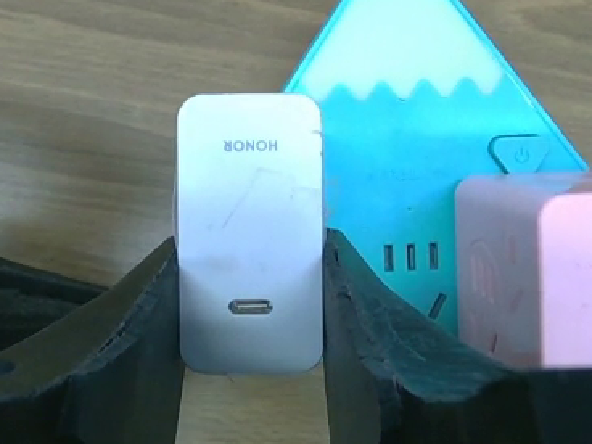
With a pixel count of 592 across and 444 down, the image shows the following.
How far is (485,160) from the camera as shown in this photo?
0.578 ft

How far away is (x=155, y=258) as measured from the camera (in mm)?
128

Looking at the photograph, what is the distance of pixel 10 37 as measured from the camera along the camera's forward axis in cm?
22.5

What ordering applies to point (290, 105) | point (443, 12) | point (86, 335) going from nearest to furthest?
point (86, 335), point (290, 105), point (443, 12)

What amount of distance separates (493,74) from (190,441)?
14.6cm

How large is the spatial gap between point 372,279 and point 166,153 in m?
0.126

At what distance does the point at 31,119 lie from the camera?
0.221 m

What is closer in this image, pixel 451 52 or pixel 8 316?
pixel 8 316

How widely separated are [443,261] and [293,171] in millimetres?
69

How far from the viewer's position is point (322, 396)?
0.212 metres

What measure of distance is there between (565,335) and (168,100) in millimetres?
153

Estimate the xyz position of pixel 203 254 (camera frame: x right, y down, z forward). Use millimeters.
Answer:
(-18, 6, 125)

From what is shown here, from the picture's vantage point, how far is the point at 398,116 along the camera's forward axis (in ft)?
0.573

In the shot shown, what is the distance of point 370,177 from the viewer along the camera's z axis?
0.573 ft

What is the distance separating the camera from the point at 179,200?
125 mm

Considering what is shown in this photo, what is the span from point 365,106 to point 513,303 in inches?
2.68

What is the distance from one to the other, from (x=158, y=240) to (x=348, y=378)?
138 millimetres

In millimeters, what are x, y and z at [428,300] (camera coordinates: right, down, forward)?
(36, 21, 177)

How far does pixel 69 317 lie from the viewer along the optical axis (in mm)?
97

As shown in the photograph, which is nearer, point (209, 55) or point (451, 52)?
point (451, 52)

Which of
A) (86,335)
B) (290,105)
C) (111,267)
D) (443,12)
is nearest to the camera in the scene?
(86,335)

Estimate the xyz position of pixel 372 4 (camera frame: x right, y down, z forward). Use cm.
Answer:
(2.1, -6.1, 17.3)
